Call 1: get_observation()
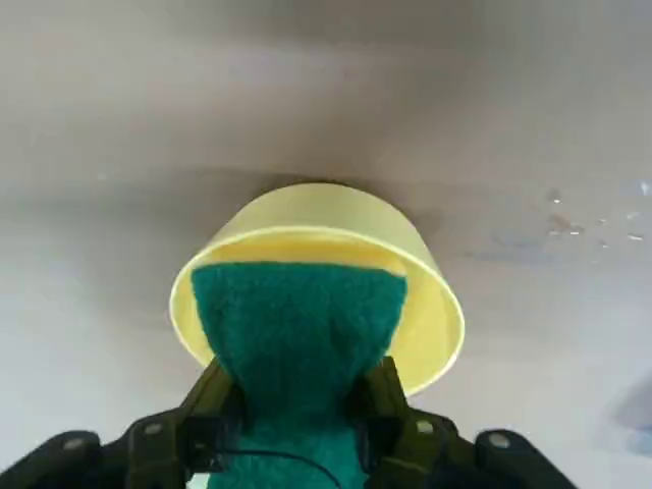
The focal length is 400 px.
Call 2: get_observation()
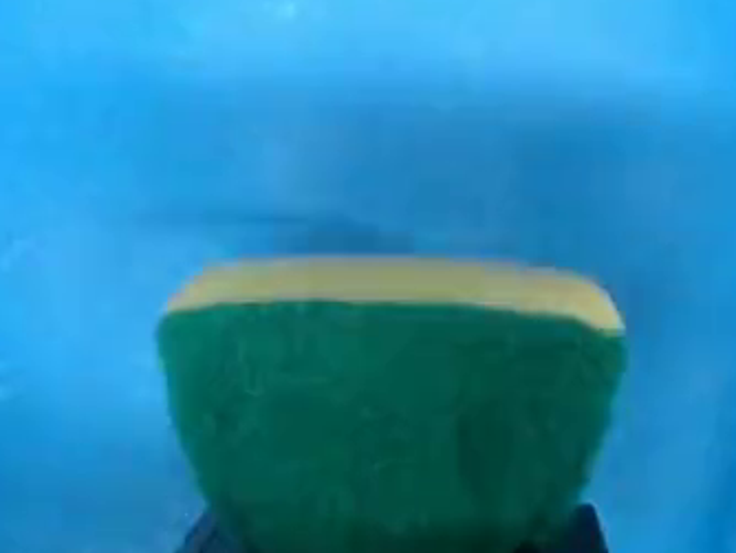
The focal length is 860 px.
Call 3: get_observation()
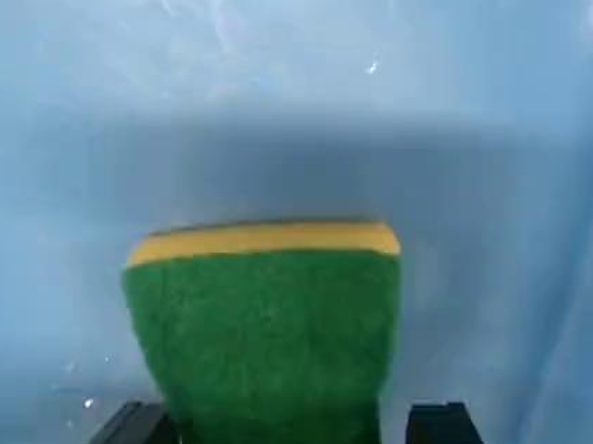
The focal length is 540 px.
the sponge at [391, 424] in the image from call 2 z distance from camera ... 11.1 cm
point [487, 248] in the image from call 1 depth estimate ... 17.9 cm
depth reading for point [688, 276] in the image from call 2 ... 19.1 cm
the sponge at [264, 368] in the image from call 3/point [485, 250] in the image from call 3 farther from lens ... Point [485, 250] in the image from call 3
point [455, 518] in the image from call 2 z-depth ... 11.6 cm
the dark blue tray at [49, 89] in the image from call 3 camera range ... 14.1 cm
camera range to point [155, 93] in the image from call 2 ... 17.7 cm
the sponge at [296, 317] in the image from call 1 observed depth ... 11.7 cm
